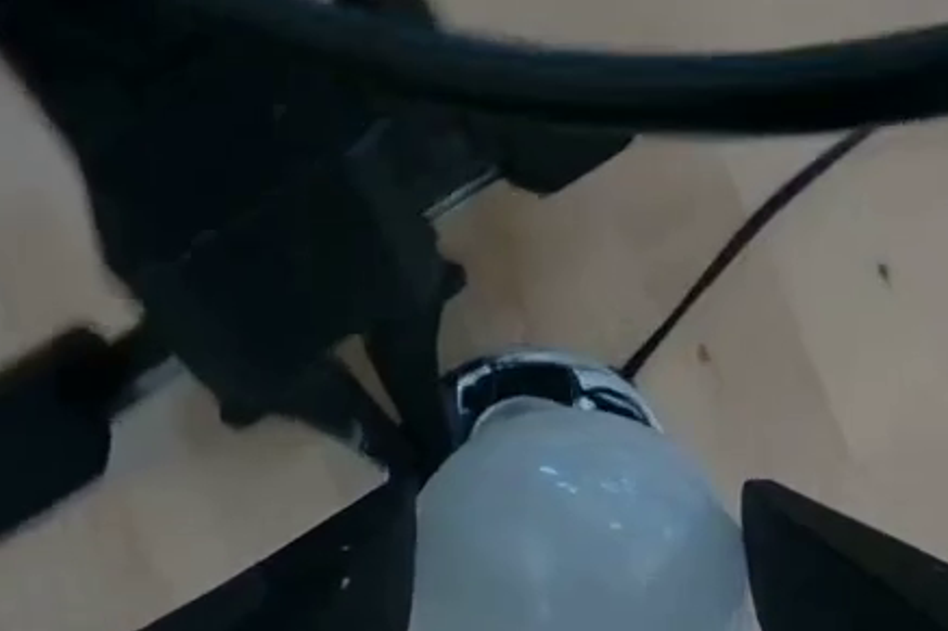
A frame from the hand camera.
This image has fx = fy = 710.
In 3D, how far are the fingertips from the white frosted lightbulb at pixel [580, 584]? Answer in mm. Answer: 15 millimeters, roughly.
